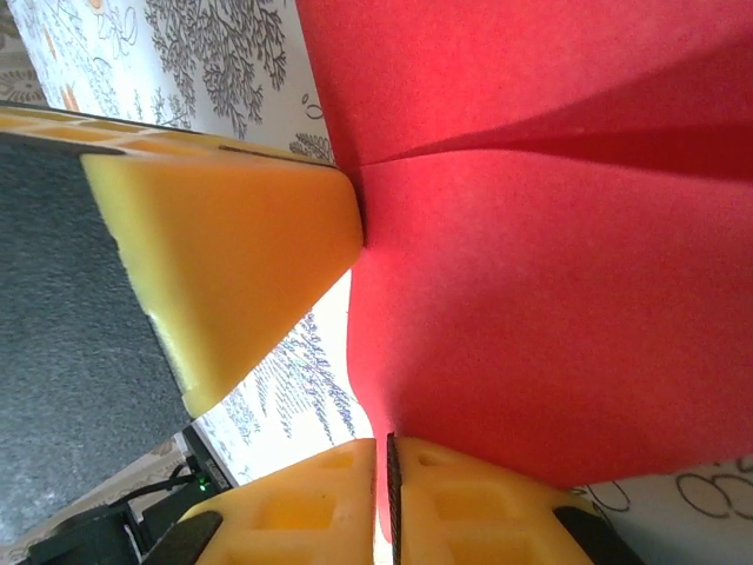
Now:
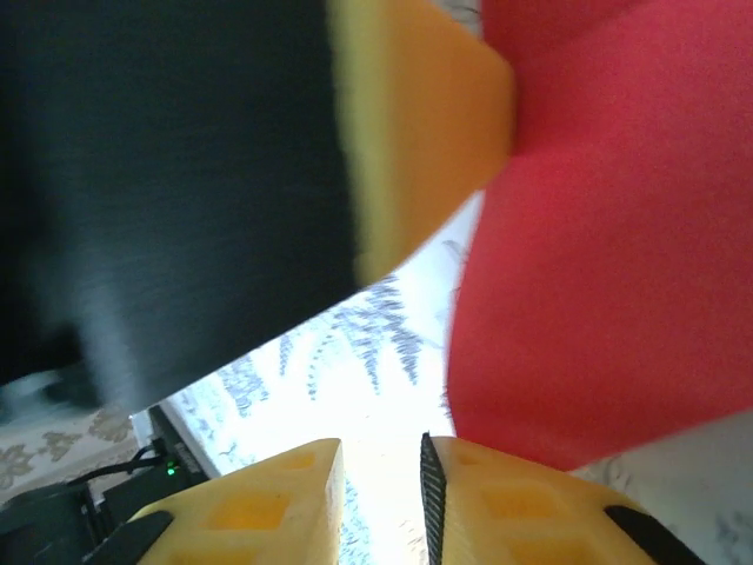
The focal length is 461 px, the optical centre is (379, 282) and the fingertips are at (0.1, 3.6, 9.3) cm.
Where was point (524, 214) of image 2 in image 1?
[390, 292]
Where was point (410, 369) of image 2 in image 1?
[347, 420]
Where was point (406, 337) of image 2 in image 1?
[338, 392]
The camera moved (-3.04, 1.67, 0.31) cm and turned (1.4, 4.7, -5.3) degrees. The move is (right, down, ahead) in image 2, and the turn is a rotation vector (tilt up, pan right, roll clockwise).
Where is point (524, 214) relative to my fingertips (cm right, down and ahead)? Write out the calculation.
In image 1: (390, 292)
Lens distortion: small
Without the rotation = (390, 292) rotated by (-1.4, -4.7, 5.3) degrees = (351, 303)
Disparity in x = 351 − 524 = -173 px
Pixels from centre = 351 − 379 = -28 px
Depth = (focal length × move right − pixels from centre × move ahead) / disparity = (461 × (-3.04) − (-28) × 0.31) / (-173) = (-1401.44 − (-8.68)) / (-173) = -1392.76 / (-173) = 8.1 cm
Right of the camera = (x − centre x) × depth / focal length = (524 − 379) × 8.1 / 461 = 2.5 cm
Down from the camera = (y − centre y) × depth / focal length = (214 − 282) × 8.1 / 461 = -1.2 cm
Offset = (right, down, depth) − fingertips = (2.5, -1.2, 8.1) − (0.1, 3.6, 9.3) = (2.4, -4.8, -1.2) cm
Would the fingertips close on that exact spot? no
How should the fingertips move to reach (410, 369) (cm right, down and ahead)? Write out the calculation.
In image 1: (347, 420)
Lens distortion: small
Without the rotation = (347, 420) rotated by (-1.4, -4.7, 5.3) degrees = (295, 428)
Disparity in x = 295 − 410 = -115 px
Pixels from centre = 295 − 379 = -84 px
Depth = (focal length × move right − pixels from centre × move ahead) / disparity = (461 × (-3.04) − (-84) × 0.31) / (-115) = (-1401.44 − (-26.04)) / (-115) = -1375.4 / (-115) = 12.0 cm
Right of the camera = (x − centre x) × depth / focal length = (410 − 379) × 12.0 / 461 = 0.8 cm
Down from the camera = (y − centre y) × depth / focal length = (369 − 282) × 12.0 / 461 = 2.3 cm
Offset = (right, down, depth) − fingertips = (0.8, 2.3, 12.0) − (0.1, 3.6, 9.3) = (0.7, -1.3, 2.7) cm
Would the fingertips close on that exact spot? no
